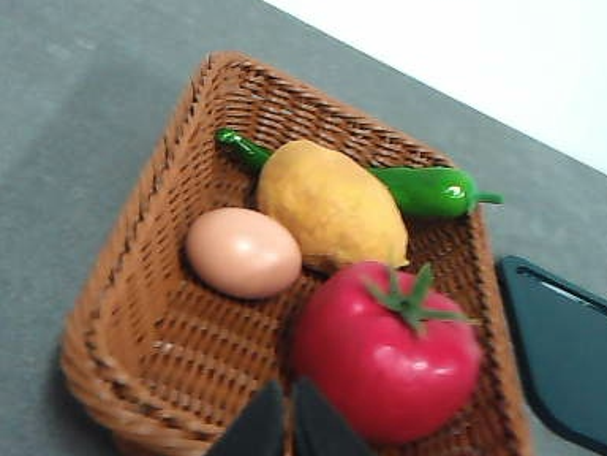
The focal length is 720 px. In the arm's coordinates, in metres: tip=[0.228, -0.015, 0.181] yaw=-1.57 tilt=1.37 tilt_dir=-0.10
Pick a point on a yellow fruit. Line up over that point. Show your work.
Yellow fruit: at (331, 206)
Going straight down, the gripper lands: below the image
Offset right in the image ≈ 0.062 m
Offset up in the image ≈ 0.231 m
Image right, in the arm's axes = (cos(yaw), sin(yaw)) = (cos(-1.57), sin(-1.57)) = (0.001, -1.000)
Image up, in the arm's axes = (-sin(yaw), cos(yaw)) = (1.000, 0.001)
Move = offset right * image right + offset up * image up = 0.062 * (0.001, -1.000) + 0.231 * (1.000, 0.001) = (0.231, -0.062) m
Target = tip + move = (0.228, -0.015) + (0.231, -0.062) = (0.459, -0.077) m
Distance to move = sqrt(0.231^2 + (-0.062)^2) = 0.239 m
Lined up before moving (within 0.02 m)? 0.239 >= 0.02, so no
